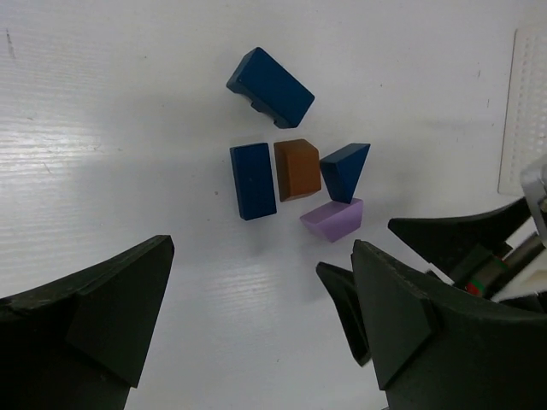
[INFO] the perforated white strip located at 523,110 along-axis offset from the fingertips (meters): 0.26
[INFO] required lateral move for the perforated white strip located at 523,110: right
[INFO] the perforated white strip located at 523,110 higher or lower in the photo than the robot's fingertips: higher
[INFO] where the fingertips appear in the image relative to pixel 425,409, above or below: above
